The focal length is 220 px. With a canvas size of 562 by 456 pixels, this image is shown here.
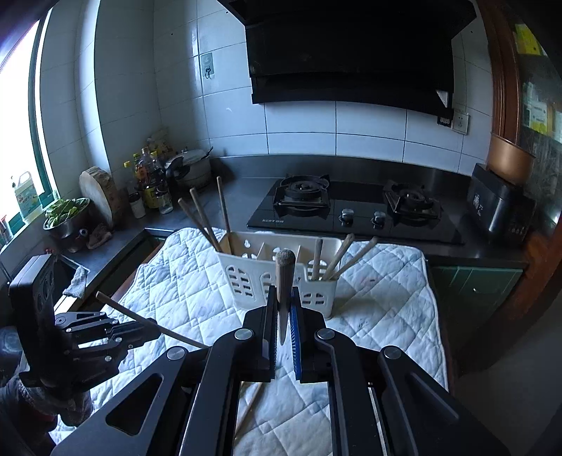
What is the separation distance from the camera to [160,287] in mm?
457

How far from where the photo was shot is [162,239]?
76.3 centimetres

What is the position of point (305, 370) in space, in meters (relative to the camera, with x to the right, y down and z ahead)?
(0.009, 0.046, 0.066)

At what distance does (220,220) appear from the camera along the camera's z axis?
75.2cm

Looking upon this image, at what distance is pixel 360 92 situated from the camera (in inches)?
27.12

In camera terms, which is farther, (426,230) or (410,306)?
(426,230)

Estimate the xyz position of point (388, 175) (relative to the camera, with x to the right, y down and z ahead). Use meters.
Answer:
(0.508, -0.297, 0.898)

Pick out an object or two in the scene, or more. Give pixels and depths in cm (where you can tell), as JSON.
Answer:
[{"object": "white plastic utensil holder", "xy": [261, 282], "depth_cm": 33.7}, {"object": "black gas stove", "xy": [351, 207]}, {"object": "pot", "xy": [196, 171], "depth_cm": 95.0}, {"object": "black appliance", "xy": [499, 207]}]

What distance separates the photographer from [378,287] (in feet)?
1.375

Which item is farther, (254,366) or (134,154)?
(134,154)

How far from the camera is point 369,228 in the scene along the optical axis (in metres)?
0.637

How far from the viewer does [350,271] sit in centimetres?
46.4

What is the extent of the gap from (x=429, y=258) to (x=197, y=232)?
70.9cm

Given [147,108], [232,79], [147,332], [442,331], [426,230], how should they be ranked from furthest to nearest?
1. [147,108]
2. [232,79]
3. [426,230]
4. [442,331]
5. [147,332]

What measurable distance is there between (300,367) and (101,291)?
818 millimetres

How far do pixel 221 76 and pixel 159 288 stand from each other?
98.4 centimetres

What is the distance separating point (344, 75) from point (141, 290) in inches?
40.19

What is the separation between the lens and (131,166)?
2.779 feet
